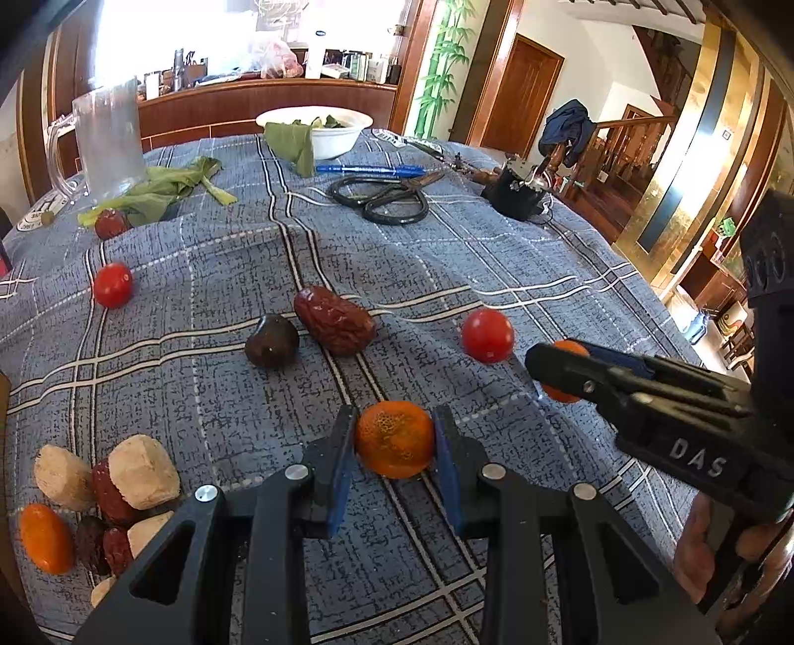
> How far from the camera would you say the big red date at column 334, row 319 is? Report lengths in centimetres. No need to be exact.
I'd say 14 cm.
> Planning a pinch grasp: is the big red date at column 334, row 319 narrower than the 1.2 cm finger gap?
No
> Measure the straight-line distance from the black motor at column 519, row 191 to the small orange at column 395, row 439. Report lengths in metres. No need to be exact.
About 0.29 m.
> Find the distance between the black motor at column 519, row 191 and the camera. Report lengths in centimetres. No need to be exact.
Its depth is about 28 cm.
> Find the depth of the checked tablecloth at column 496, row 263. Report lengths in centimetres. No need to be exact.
24 cm.
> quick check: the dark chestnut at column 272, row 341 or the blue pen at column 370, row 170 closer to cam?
Should be the dark chestnut.
